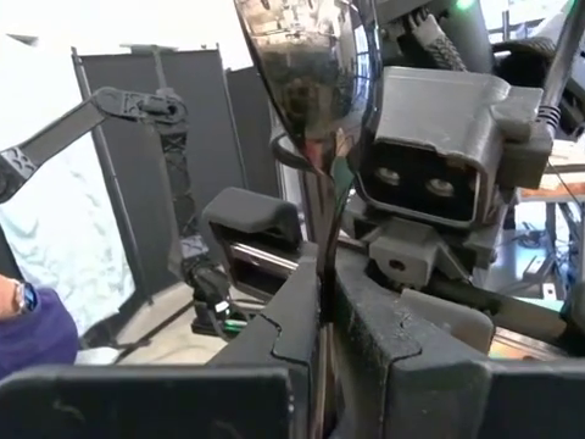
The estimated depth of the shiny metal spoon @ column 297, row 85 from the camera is 3 inches.
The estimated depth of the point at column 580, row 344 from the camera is 5 inches.
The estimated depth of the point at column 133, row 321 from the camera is 100 inches.
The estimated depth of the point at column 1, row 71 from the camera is 75 inches.
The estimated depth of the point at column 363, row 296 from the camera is 3 inches.
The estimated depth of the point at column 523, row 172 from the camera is 5 inches.
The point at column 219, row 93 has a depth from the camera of 107 inches.
